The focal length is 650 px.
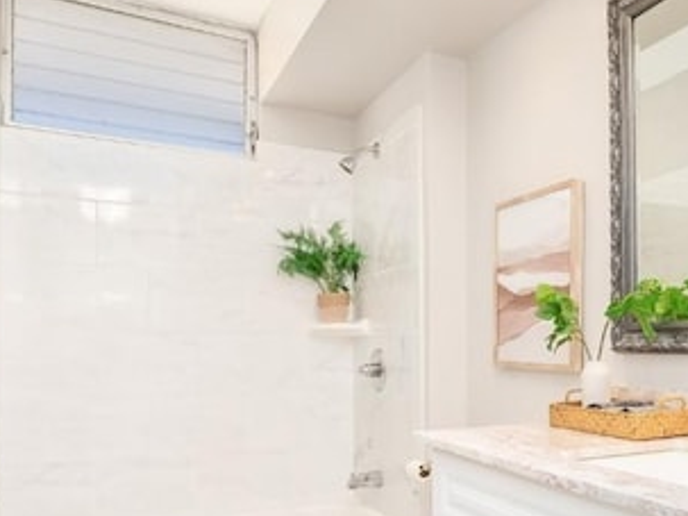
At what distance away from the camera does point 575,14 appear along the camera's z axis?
188cm

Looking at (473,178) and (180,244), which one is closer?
(473,178)

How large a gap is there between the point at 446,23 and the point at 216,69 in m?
1.31

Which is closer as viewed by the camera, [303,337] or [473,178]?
[473,178]

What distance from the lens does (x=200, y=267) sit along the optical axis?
9.87 ft

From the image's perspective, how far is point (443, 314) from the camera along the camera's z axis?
7.75ft

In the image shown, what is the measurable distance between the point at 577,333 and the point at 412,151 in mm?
1127

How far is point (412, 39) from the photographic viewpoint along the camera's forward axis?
7.83 ft

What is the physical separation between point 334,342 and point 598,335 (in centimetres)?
162

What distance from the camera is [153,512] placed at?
281cm

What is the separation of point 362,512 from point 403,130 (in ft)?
5.38

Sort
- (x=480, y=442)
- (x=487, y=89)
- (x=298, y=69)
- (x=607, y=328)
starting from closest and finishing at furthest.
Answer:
1. (x=480, y=442)
2. (x=607, y=328)
3. (x=487, y=89)
4. (x=298, y=69)

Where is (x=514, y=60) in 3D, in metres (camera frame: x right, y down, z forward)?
(0.58, -0.65, 2.18)

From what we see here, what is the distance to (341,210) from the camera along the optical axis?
10.6 feet

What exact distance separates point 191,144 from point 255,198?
0.35 m

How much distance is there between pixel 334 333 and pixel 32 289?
3.83 feet

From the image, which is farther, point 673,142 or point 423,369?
point 423,369

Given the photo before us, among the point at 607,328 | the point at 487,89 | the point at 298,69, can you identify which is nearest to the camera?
the point at 607,328

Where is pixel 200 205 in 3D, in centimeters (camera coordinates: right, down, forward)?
(-59, -21, 304)

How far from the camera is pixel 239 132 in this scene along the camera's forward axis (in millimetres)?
3211

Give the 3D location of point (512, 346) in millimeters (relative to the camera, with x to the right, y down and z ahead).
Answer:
(549, 288, 2036)

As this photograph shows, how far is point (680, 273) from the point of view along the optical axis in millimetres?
1439

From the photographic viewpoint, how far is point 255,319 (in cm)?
304
